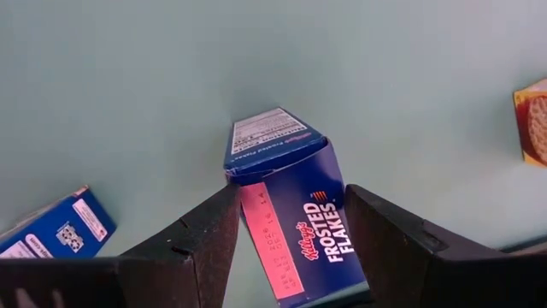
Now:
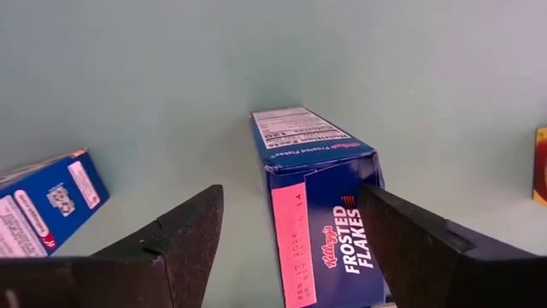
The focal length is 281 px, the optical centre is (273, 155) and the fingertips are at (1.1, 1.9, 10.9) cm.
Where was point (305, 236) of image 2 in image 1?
[277, 231]
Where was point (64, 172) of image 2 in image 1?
[69, 211]
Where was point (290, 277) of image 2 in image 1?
[272, 269]
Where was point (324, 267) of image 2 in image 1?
[305, 259]
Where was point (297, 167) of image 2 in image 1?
[253, 165]
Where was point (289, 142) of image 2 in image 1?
[251, 144]
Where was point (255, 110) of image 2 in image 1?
[238, 119]
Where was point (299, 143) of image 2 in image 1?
[260, 143]
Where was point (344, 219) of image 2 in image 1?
[318, 214]
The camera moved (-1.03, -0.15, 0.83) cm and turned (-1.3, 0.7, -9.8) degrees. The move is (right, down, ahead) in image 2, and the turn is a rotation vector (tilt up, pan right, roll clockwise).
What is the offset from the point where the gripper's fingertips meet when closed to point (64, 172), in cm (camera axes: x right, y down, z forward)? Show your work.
Same point in image 1: (69, 211)
Lens distortion: small
Corrected for the turn = (69, 211) rotated by (1.3, -0.7, 9.8) degrees = (58, 169)
Parallax in x = 58 - 64 = -6 px, too small to triangulate
Depth by eye ≈ 17.0 cm
Right of the camera ≈ -12.8 cm
Down from the camera ≈ 1.1 cm
From the fingertips = (right, down, depth) - fingertips = (-12.8, 1.1, 17.0) - (1.1, 1.9, 10.9) = (-13.9, -0.8, 6.1) cm
Is that point where the fingertips would close? no
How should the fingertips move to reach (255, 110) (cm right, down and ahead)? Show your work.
Same point in image 1: (238, 119)
Lens distortion: small, but there's too little parallax to triangulate reliably
Depth by eye ≈ 20.1 cm
Right of the camera = (x - centre x) * depth / focal length = (255 - 273) * 20.1 / 281 = -1.3 cm
Down from the camera = (y - centre y) * depth / focal length = (110 - 155) * 20.1 / 281 = -3.2 cm
From the fingertips = (right, down, depth) - fingertips = (-1.3, -3.2, 20.1) - (1.1, 1.9, 10.9) = (-2.4, -5.1, 9.2) cm
Is that point where the fingertips would close? no
